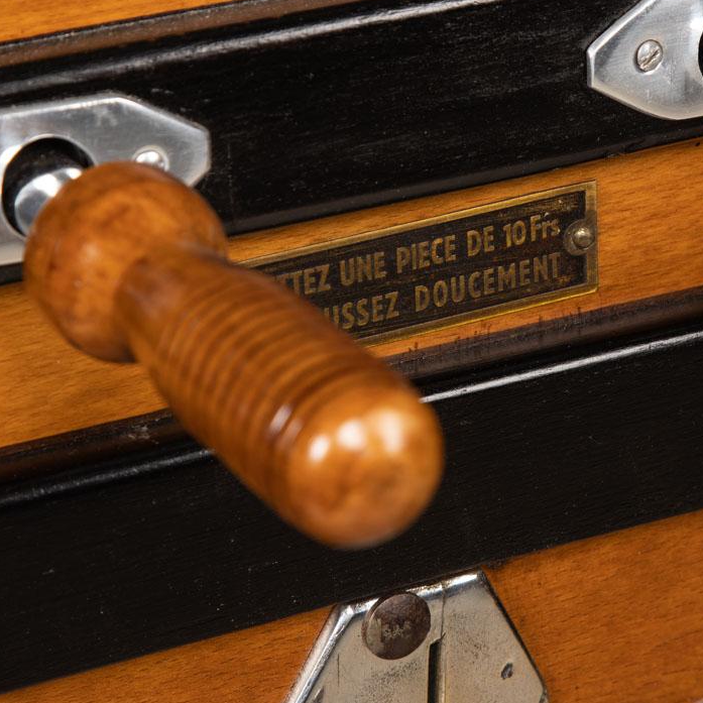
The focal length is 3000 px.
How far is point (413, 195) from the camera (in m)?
0.695
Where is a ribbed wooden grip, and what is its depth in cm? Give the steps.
Location: (236, 355)
Endpoints: (54, 200), (418, 511)
Span in pixels = √((418 - 54)² + (511 - 200)²) = 479 px
Real span ≈ 9.0 cm
Depth = focal length · real span / span in pixels = 3000 · 9.0 / 479 = 56.4 cm
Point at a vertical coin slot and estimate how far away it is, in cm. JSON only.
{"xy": [433, 700], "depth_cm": 77.1}
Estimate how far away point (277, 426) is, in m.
0.548
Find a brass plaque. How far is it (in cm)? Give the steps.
Location: (451, 266)
Endpoints: (248, 263), (596, 239)
Span in pixels = √((596 - 248)² + (263 - 239)²) = 349 px
Real span ≈ 8.3 cm
Depth = focal length · real span / span in pixels = 3000 · 8.3 / 349 = 71.3 cm
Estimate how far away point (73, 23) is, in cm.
65.1
